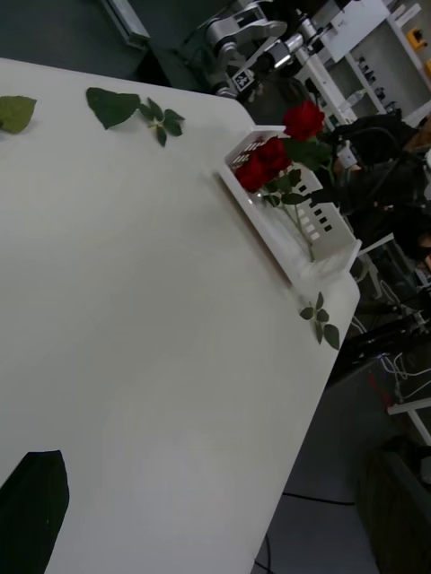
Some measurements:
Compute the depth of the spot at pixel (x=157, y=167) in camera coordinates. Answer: 63.3 cm
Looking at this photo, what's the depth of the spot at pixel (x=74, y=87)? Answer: 56.6 cm
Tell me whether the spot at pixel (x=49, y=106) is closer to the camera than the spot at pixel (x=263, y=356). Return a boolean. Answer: true
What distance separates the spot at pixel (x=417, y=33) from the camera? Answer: 450.8 cm
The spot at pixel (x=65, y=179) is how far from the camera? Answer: 46.9 cm
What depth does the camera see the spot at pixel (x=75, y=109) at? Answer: 54.4 cm
